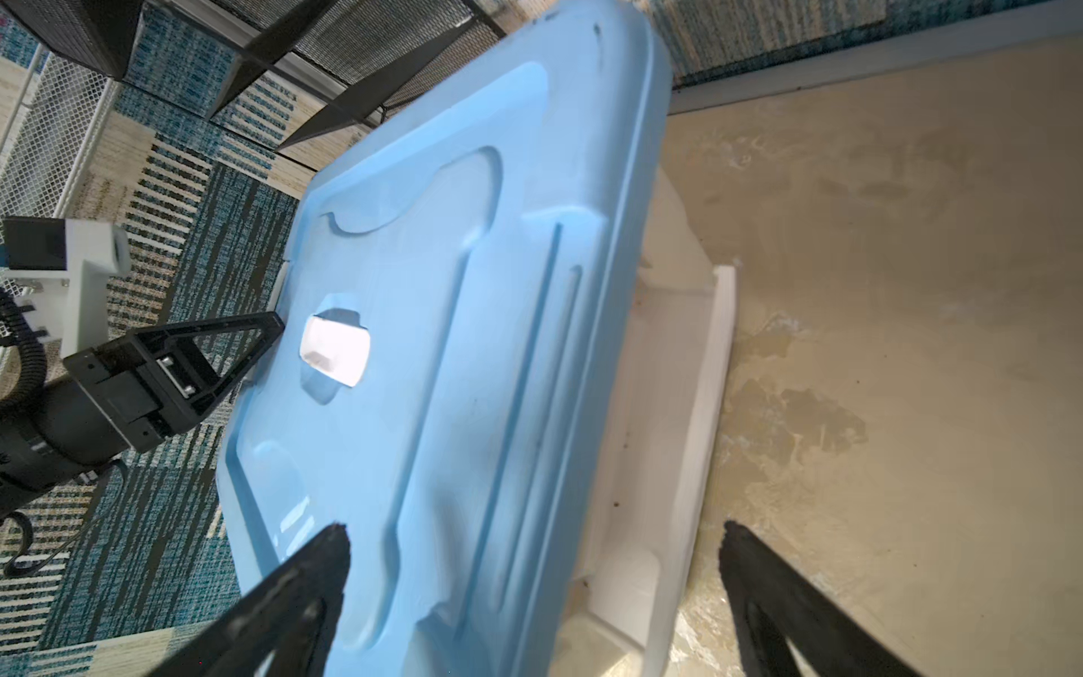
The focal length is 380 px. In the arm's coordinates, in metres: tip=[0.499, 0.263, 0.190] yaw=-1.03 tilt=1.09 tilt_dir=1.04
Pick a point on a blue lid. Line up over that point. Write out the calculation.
Blue lid: at (469, 294)
Going straight down, the gripper lands at: (531, 551)
Gap right in the image: about -0.016 m
Gap up in the image: about 0.069 m
Image right, in the arm's axes = (cos(yaw), sin(yaw)) = (cos(-1.03), sin(-1.03)) = (0.515, -0.857)
Image up, in the arm's axes = (-sin(yaw), cos(yaw)) = (0.857, 0.515)
Move = gap right * image right + gap up * image up = -0.016 * (0.515, -0.857) + 0.069 * (0.857, 0.515) = (0.051, 0.049) m
Target = tip + move = (0.499, 0.263) + (0.051, 0.049) = (0.550, 0.312) m
Length of the move = sqrt(0.051^2 + 0.049^2) = 0.071 m
Lined up already (within 0.02 m)? 0.071 >= 0.02, so no
